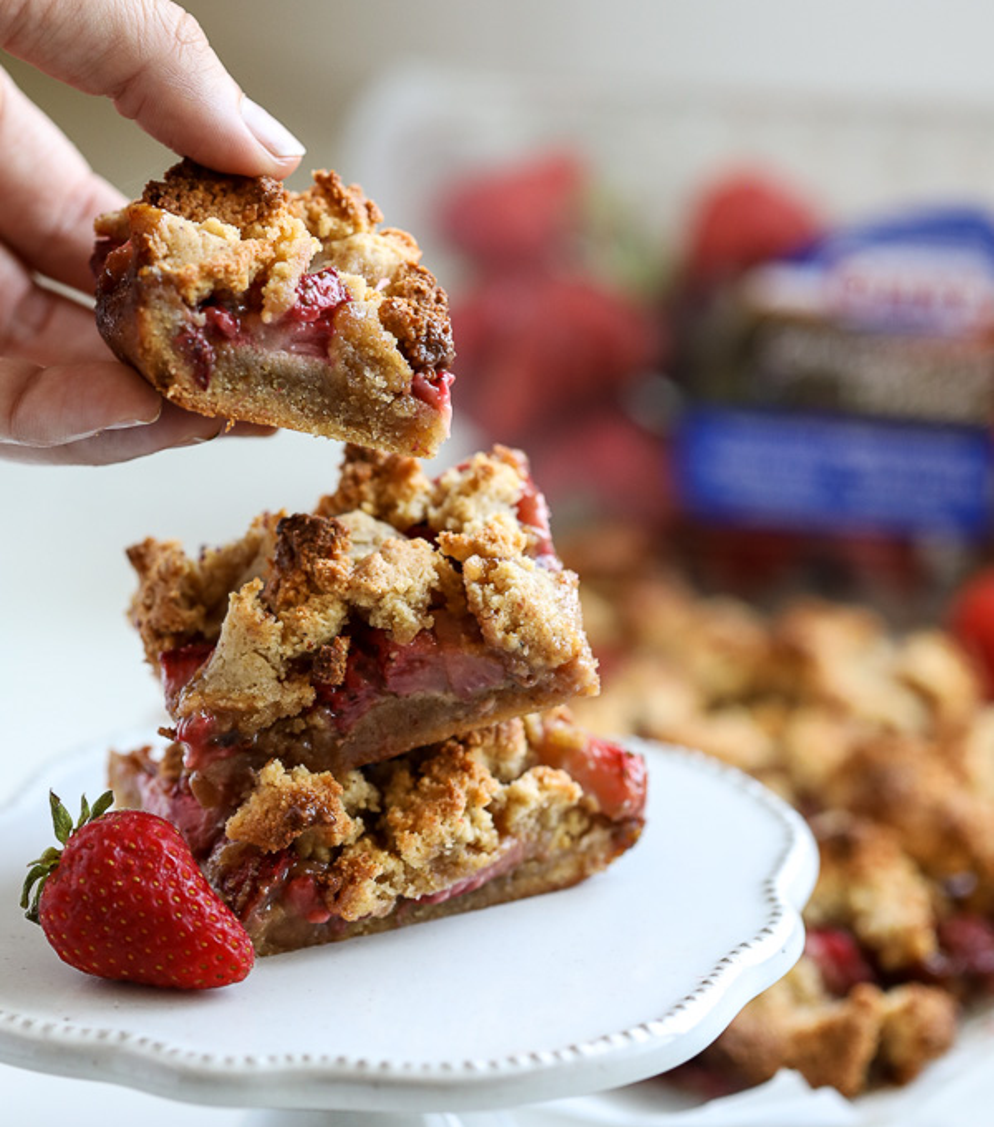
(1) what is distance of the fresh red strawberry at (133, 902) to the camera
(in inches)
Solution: 13.5 inches
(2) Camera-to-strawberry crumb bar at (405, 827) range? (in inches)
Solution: 14.4 inches
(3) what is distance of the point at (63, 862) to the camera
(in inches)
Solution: 13.7 inches
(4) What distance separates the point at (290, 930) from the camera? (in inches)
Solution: 14.3 inches
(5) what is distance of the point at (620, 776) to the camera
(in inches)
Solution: 15.1 inches
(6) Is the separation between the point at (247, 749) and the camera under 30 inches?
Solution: yes
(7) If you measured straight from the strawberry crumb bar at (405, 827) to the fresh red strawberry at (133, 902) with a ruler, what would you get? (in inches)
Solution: 1.8 inches
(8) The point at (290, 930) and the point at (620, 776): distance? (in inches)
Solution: 2.4 inches
